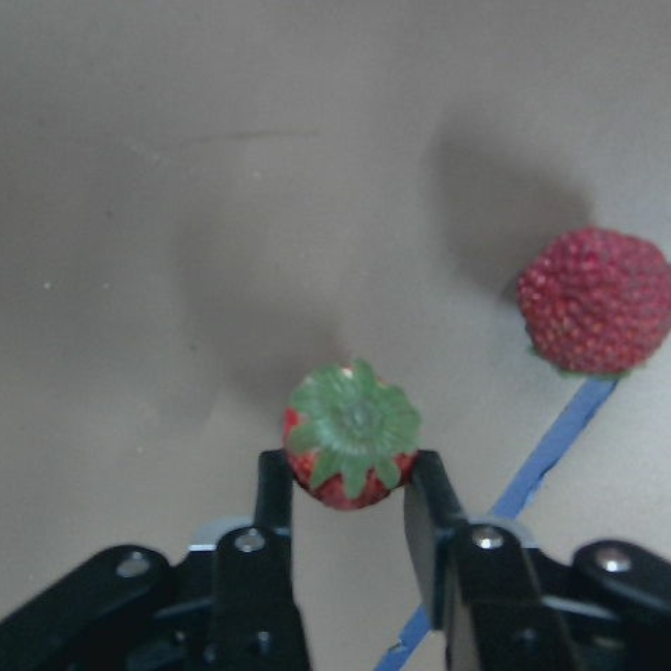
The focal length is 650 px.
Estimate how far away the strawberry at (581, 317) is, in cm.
13.2
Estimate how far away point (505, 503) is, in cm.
19.5
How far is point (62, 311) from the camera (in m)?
0.143
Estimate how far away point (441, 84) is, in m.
0.128
